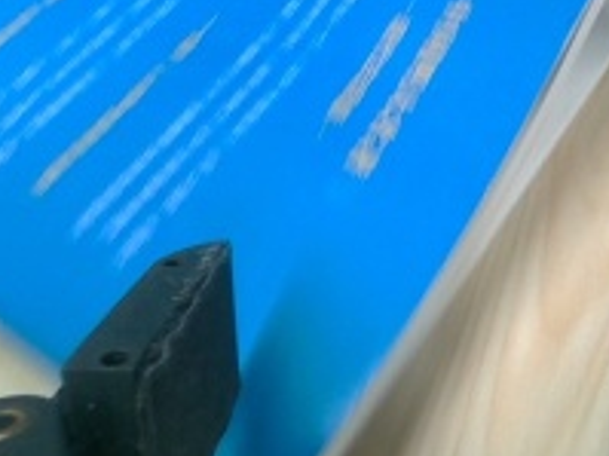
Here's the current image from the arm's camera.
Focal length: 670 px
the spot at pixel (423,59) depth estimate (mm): 143
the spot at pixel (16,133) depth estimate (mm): 147
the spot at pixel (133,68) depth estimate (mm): 152
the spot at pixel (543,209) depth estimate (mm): 168
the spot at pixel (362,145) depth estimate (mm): 136
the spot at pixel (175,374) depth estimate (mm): 74
